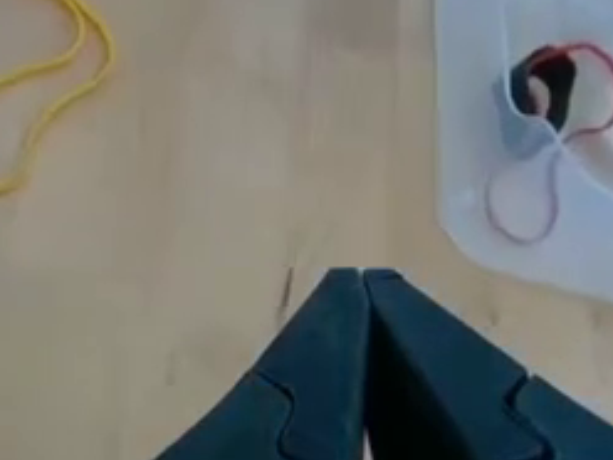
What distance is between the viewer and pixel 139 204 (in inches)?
10.98

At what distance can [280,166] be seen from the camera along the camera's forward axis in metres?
0.31

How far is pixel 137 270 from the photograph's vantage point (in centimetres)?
26.9

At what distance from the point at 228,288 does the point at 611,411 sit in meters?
0.16

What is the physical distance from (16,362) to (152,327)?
44 mm

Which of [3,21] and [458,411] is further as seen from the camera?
[3,21]

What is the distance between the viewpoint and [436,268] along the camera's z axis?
0.32 m

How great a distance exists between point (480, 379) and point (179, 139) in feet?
0.77

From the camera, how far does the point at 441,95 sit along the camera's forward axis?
0.36 meters

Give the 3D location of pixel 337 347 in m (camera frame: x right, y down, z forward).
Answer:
(0.003, 0.012, 0.081)

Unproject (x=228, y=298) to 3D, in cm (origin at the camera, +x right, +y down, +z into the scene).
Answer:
(-2.7, 2.3, 27.9)

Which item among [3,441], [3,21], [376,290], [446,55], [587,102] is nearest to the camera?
[376,290]

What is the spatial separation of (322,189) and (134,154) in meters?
0.07

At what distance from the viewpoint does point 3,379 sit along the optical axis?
23.7 centimetres

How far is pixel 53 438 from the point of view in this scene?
23.7cm

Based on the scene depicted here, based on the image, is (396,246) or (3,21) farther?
(396,246)

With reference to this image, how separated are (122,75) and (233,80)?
0.150 feet

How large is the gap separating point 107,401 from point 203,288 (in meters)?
0.05

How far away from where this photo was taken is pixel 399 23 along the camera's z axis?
1.211 ft

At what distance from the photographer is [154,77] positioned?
30.2cm

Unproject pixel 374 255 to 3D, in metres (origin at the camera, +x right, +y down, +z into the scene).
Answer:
(0.025, 0.010, 0.312)

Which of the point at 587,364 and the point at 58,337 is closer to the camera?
the point at 58,337

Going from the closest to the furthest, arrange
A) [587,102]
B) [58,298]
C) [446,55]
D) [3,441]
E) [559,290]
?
[3,441], [58,298], [559,290], [446,55], [587,102]
